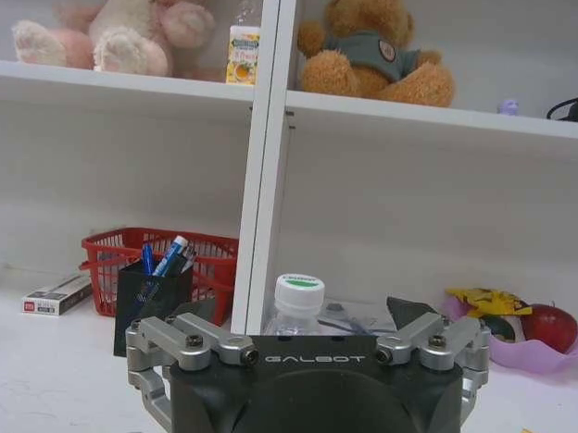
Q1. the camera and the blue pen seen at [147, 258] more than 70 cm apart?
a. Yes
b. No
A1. b

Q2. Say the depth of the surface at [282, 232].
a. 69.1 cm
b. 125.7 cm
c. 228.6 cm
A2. a

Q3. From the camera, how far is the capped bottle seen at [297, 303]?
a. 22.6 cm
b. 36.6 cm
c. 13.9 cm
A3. a

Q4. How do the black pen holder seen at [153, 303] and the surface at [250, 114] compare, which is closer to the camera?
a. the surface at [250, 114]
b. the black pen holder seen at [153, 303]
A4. b

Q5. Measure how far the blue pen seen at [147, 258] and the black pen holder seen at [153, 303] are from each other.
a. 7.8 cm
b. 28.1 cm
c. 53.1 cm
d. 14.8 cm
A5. a

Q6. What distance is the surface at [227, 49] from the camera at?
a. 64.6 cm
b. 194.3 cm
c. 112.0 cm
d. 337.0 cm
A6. a

